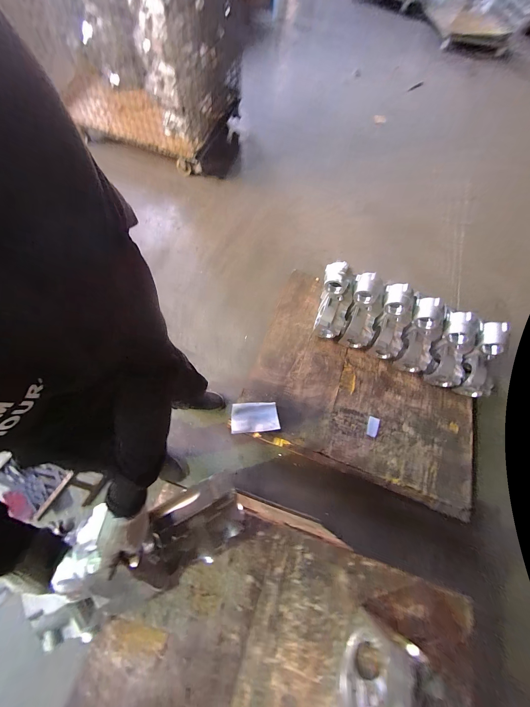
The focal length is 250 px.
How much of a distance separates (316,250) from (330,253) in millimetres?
113

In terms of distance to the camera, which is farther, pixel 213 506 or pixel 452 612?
pixel 452 612

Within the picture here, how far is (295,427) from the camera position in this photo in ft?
4.307

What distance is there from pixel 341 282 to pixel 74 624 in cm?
147.9

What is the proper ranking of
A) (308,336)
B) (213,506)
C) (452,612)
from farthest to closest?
(308,336)
(452,612)
(213,506)

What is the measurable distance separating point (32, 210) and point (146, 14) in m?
2.302

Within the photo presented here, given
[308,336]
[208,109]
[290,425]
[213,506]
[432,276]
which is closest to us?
[213,506]

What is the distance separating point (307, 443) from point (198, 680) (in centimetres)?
85.0

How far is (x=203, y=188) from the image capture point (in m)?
2.227

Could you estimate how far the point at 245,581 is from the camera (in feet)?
2.388

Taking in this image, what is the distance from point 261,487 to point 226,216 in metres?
2.089

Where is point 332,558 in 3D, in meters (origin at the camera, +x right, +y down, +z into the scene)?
(0.210, 0.638, 0.774)

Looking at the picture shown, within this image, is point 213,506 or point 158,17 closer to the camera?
point 213,506

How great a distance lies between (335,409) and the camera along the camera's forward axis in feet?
4.528

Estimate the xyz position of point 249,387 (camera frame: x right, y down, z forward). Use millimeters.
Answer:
(-89, 192, 1394)

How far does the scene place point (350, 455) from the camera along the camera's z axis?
1294 mm

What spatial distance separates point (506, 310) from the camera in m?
2.066

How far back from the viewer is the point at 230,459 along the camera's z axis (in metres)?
1.347

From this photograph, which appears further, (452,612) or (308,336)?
(308,336)

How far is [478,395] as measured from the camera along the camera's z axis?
140.7 centimetres

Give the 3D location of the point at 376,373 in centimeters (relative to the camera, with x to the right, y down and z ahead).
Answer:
(66.3, 11.8, 147.7)

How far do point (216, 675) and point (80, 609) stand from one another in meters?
0.422

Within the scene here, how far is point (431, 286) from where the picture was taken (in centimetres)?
234.4
